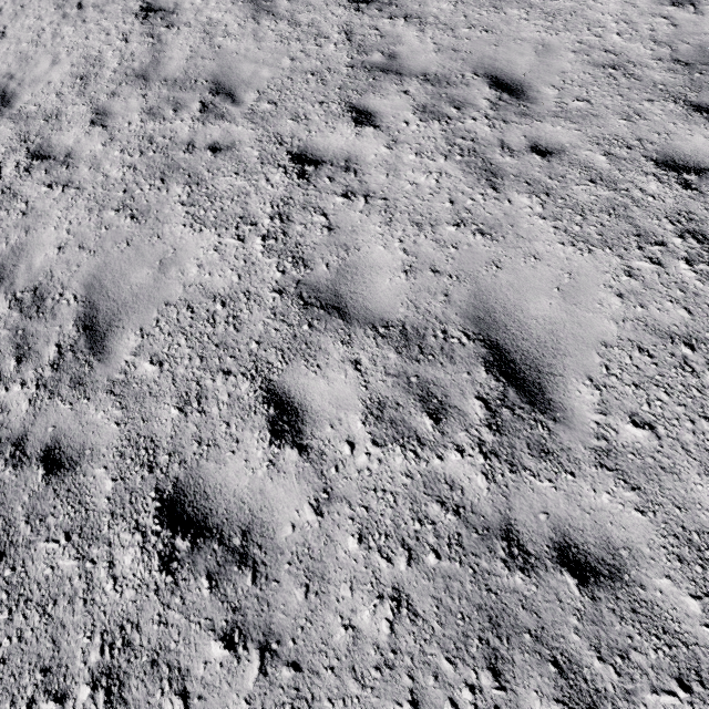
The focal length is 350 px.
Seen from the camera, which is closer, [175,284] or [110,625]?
[110,625]

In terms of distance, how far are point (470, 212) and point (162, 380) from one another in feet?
11.5

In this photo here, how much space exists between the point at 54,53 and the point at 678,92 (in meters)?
10.1

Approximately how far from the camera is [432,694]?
206 centimetres

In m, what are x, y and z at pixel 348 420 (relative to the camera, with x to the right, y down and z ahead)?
(-0.05, 0.54, 2.91)

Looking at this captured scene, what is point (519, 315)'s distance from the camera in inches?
124

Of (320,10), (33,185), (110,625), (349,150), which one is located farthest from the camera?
(320,10)

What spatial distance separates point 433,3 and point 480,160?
3.99 m

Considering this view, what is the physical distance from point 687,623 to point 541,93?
219 inches

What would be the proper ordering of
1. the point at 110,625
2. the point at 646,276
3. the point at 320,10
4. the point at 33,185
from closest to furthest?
1. the point at 110,625
2. the point at 646,276
3. the point at 33,185
4. the point at 320,10

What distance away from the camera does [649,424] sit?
2.63m

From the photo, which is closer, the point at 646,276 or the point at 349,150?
the point at 646,276

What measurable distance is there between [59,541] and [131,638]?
0.97m

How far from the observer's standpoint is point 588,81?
4590mm

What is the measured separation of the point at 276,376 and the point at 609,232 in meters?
3.49

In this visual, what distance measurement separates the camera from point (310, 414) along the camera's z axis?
9.75 ft

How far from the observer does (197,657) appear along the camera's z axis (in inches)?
89.3

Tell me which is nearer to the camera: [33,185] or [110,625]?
[110,625]

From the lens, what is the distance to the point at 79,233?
433 cm

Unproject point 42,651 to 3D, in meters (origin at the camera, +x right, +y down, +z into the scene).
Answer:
(-2.09, 2.00, 2.38)

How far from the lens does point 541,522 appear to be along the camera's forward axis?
7.97ft

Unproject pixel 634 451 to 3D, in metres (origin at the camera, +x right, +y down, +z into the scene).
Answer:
(2.02, 0.70, 2.56)

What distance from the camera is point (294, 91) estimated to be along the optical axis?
5.21 m
